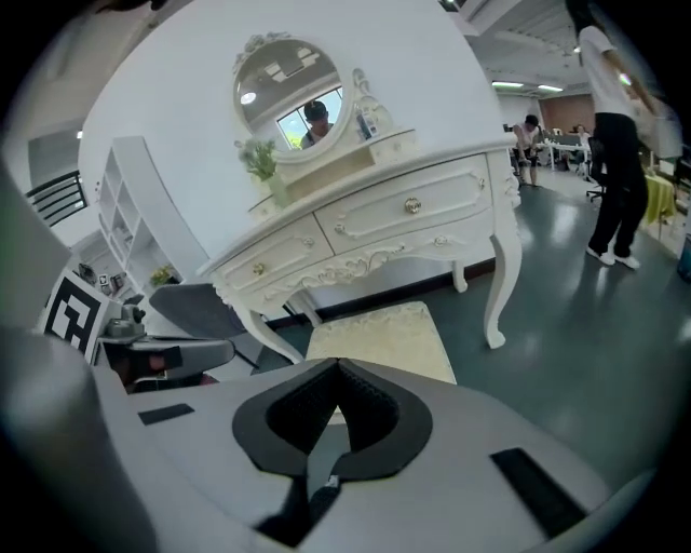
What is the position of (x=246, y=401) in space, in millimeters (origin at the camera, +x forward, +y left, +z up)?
(52, 41, -52)

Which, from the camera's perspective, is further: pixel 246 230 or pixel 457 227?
pixel 246 230

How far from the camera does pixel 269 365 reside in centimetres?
101.3

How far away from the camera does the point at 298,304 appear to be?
3.165ft

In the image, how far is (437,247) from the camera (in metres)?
0.339

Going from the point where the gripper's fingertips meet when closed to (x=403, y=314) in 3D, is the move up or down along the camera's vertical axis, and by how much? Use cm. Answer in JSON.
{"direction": "down", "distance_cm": 4.3}

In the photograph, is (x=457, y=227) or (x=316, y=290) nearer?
(x=457, y=227)

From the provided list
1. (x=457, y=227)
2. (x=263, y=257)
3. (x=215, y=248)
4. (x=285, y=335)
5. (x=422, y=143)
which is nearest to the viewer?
(x=457, y=227)

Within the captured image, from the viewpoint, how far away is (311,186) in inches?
23.18

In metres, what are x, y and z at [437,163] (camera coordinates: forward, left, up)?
(0.241, -0.170, 0.209)

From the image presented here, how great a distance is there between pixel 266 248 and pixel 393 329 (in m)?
0.378

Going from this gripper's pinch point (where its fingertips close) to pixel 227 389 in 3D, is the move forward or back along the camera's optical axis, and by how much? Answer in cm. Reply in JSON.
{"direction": "back", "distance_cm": 4.9}

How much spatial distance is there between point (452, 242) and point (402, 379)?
1.146 feet

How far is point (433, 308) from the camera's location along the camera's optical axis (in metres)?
0.852

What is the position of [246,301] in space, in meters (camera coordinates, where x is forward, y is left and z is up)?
(0.498, 0.333, -0.084)

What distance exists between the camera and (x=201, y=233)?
819 mm

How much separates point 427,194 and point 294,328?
1.216 metres

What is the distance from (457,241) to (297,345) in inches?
43.31

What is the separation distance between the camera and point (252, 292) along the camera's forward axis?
46.4cm

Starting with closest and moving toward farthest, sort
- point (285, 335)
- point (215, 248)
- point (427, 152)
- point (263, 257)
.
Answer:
1. point (427, 152)
2. point (263, 257)
3. point (215, 248)
4. point (285, 335)

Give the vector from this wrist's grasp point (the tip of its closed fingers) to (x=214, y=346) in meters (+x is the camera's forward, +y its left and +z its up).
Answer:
(0.022, 0.123, -0.016)

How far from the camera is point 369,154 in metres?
0.483

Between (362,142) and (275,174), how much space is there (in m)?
0.341

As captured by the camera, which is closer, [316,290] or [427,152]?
[427,152]

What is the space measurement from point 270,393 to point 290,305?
1.118 meters

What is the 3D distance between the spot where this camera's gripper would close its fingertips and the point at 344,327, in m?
0.345

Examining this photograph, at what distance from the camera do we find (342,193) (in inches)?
12.18
